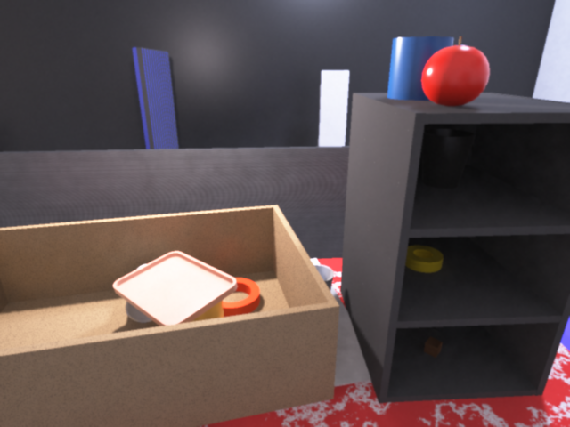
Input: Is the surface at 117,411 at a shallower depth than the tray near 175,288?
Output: Yes
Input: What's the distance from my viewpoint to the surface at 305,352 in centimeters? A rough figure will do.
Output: 52 cm
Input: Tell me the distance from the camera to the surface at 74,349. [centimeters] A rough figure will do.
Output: 44 cm
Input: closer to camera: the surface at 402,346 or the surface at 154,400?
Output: The surface at 154,400
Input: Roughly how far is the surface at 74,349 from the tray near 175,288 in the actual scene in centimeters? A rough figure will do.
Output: 25 cm
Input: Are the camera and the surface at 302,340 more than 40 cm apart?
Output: Yes
